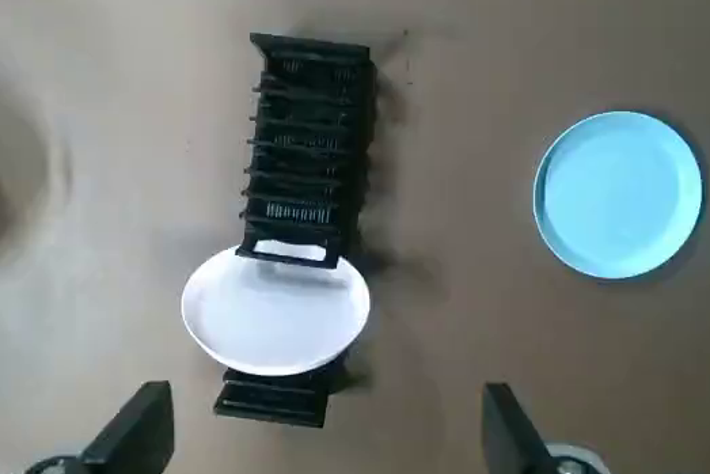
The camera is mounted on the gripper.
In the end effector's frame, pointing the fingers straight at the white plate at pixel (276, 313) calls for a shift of 79 mm to the left and 101 mm down.
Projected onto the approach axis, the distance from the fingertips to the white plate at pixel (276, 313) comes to 372 mm.
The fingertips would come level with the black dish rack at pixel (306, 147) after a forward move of 418 mm.
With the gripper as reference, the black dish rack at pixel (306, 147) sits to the left.
